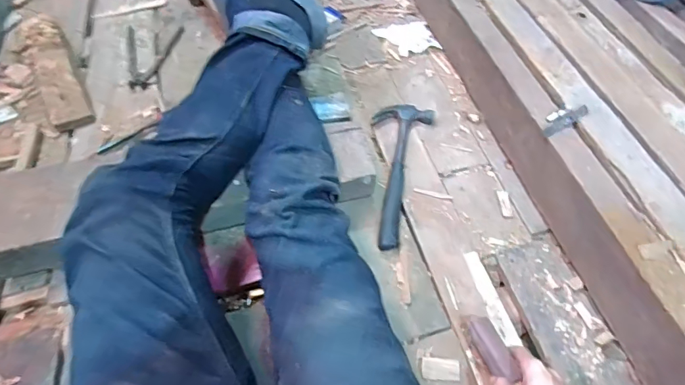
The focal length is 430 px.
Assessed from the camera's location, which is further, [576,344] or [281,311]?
[576,344]

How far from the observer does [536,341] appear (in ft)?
2.10

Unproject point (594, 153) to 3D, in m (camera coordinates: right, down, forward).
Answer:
(0.418, -0.064, 0.669)

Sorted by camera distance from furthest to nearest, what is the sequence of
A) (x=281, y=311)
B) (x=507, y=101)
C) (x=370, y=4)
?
(x=370, y=4), (x=507, y=101), (x=281, y=311)

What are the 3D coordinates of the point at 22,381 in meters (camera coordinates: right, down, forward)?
(-0.432, 0.256, 0.678)

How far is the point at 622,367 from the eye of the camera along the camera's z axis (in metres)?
0.60

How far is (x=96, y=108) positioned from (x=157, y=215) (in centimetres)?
52.9

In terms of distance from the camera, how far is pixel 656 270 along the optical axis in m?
0.56

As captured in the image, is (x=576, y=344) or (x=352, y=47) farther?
(x=352, y=47)

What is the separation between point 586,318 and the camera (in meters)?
0.64

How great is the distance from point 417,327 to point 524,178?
34.3cm

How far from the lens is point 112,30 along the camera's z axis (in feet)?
3.58

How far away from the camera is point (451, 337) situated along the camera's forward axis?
65.4 centimetres

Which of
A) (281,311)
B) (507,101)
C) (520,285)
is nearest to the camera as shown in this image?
(281,311)

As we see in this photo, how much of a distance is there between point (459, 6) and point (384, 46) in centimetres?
21.2

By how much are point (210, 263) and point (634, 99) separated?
819 mm

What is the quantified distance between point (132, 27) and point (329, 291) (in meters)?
0.95

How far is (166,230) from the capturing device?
1.749 ft

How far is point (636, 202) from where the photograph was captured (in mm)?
622

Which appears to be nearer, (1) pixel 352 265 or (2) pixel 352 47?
(1) pixel 352 265

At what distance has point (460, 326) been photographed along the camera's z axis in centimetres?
65.9

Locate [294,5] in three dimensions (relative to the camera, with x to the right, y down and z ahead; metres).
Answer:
(-0.088, -0.360, 0.833)

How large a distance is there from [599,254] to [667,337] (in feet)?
0.48
